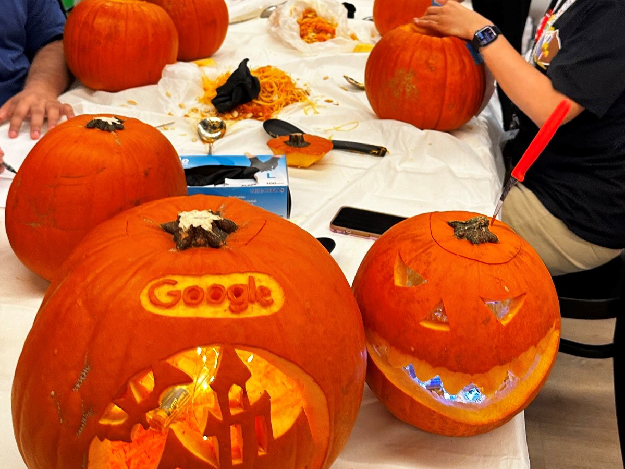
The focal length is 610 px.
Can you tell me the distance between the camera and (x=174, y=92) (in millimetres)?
1822

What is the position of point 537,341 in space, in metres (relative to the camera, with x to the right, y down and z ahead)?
(0.27, 0.13, 0.71)

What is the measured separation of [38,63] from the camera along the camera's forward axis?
1.84 meters

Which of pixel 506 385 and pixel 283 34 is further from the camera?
pixel 283 34

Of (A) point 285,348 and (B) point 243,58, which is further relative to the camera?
(B) point 243,58

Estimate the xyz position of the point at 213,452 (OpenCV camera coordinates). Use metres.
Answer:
(-0.09, 0.19, 0.54)

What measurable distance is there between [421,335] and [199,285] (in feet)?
0.89

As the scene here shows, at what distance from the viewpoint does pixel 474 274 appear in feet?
2.25

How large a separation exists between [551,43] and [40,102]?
124 centimetres

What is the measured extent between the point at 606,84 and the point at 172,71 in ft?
4.00

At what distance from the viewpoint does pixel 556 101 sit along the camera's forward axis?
4.20ft

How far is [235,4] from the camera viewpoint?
2736mm

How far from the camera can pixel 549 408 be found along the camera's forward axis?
1771 millimetres

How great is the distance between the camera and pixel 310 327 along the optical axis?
578 mm

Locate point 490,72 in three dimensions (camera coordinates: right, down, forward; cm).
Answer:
(48, -43, 163)

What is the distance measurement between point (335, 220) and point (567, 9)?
0.74m

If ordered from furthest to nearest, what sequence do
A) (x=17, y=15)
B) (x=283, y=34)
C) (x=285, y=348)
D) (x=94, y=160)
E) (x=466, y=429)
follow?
(x=283, y=34) → (x=17, y=15) → (x=94, y=160) → (x=466, y=429) → (x=285, y=348)

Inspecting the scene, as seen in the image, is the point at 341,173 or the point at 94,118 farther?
the point at 341,173

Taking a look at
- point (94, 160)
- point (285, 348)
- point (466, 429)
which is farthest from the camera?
point (94, 160)

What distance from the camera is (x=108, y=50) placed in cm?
174

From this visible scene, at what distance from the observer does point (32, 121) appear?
1512mm

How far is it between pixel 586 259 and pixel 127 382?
3.93ft

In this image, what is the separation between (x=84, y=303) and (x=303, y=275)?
203mm
